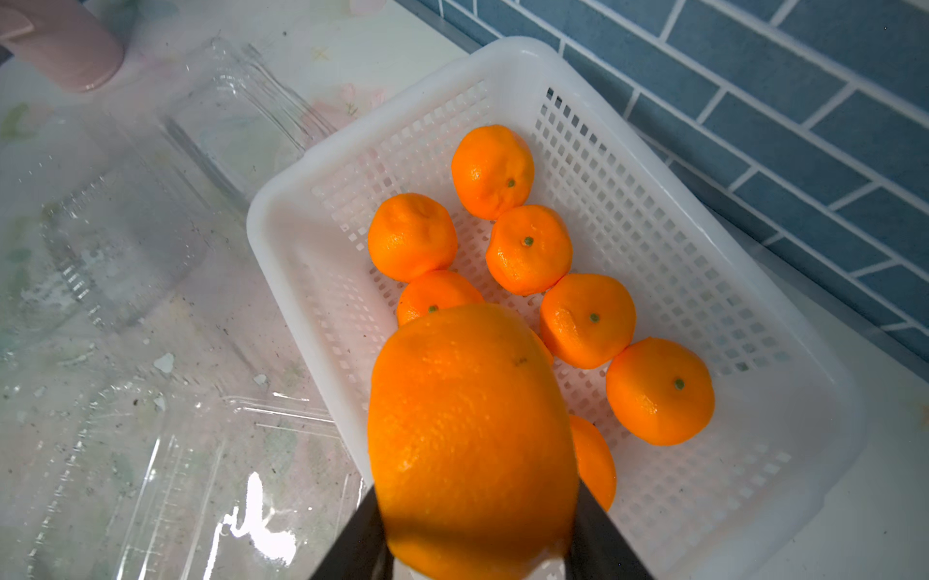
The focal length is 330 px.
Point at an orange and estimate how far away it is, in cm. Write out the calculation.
Pixel: (469, 429)
Opposite edges: (370, 462), (569, 428)
Size in pixels = √((569 − 370)² + (462 − 428)²) = 202 px
Actual size ≈ 4.9 cm
Depth = focal length × actual size / size in pixels = 330 × 4.9 / 202 = 8.0 cm
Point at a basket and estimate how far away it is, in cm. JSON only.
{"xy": [717, 498], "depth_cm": 21.5}
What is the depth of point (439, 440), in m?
0.073
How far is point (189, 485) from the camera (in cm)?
29.9
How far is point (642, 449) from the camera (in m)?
0.277
